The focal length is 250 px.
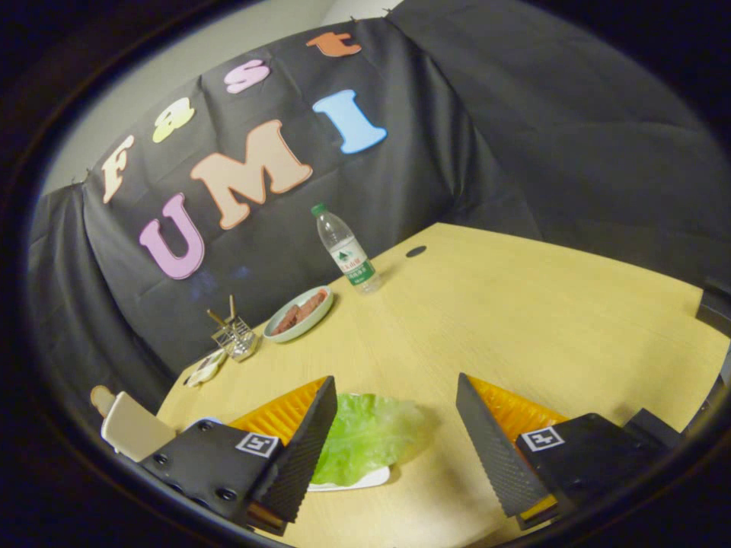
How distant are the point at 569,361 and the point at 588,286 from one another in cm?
12.8

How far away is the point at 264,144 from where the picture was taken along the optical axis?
74.6cm

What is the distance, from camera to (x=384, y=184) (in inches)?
32.04

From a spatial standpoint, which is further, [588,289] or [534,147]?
[534,147]

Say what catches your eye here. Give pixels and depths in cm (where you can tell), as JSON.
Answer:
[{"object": "water bottle", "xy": [348, 252]}, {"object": "counter", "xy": [552, 319], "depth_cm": 21.3}, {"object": "white tray", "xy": [365, 482]}, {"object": "small wire rack", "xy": [234, 336]}]

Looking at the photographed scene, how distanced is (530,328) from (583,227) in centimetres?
65.0

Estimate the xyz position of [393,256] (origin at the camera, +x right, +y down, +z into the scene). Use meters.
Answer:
(0.080, -0.060, 0.719)

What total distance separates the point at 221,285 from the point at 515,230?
114.7cm

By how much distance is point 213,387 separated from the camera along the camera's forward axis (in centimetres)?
50.9

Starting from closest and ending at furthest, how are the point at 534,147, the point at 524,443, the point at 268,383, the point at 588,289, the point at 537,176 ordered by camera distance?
the point at 524,443 → the point at 588,289 → the point at 268,383 → the point at 534,147 → the point at 537,176

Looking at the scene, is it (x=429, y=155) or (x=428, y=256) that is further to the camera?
(x=429, y=155)

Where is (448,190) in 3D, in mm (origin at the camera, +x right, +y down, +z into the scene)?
(286, -347, 814)

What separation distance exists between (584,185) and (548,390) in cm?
72.0

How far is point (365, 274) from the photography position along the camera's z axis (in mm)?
538

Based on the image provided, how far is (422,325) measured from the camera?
348mm

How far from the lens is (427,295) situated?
42.1 cm

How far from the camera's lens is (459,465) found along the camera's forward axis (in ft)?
0.419

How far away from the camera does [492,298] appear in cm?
31.3
